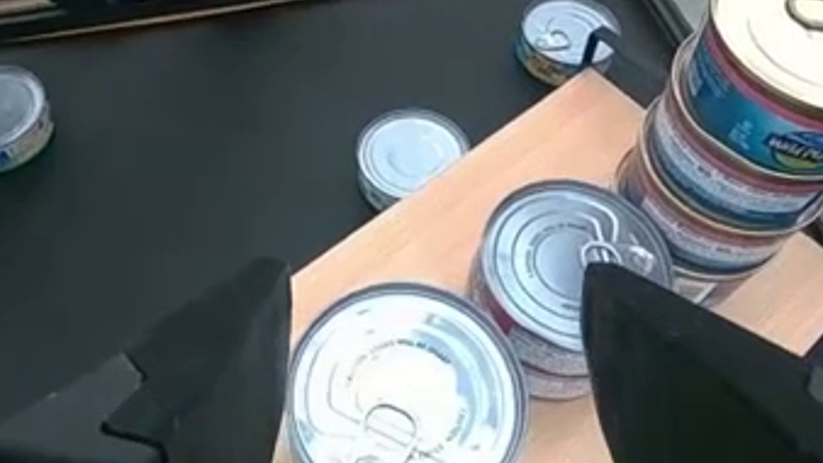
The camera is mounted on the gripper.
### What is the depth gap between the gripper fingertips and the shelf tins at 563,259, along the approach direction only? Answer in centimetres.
21.3

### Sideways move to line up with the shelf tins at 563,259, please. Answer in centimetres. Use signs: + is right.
+7.4

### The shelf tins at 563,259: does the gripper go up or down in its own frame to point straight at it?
down

